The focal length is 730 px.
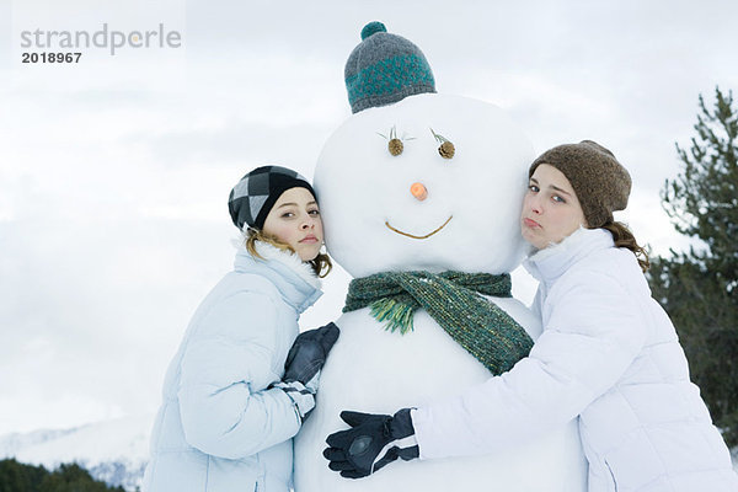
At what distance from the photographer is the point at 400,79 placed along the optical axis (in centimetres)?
263

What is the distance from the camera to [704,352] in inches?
402

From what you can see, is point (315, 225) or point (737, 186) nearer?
point (315, 225)

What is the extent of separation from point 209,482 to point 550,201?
54.5 inches

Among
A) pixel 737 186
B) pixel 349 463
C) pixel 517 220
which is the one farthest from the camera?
pixel 737 186

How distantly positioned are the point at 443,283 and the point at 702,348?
9197 millimetres

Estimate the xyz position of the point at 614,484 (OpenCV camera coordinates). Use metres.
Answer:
(0.73, 0.71, 2.18)

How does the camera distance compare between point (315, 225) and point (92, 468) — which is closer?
point (315, 225)

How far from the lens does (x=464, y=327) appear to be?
7.35ft

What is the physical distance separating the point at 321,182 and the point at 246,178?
10.3 inches

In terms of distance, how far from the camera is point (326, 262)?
265 cm

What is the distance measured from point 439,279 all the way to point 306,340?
1.57 ft

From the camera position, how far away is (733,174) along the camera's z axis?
10.9 metres

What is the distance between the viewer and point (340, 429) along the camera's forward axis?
87.2 inches

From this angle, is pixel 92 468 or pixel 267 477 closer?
pixel 267 477

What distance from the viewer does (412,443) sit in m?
2.08

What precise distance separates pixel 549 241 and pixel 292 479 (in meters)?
1.14

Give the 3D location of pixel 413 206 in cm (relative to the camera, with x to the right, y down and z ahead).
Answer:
(15, -13, 237)

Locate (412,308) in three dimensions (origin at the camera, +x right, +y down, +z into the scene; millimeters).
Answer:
(138, 197, 2316)

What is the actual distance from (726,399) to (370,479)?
31.8 feet

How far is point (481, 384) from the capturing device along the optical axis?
213 centimetres

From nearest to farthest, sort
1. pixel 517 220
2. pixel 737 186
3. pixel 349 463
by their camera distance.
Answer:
pixel 349 463
pixel 517 220
pixel 737 186

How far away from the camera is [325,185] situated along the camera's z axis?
2.55m
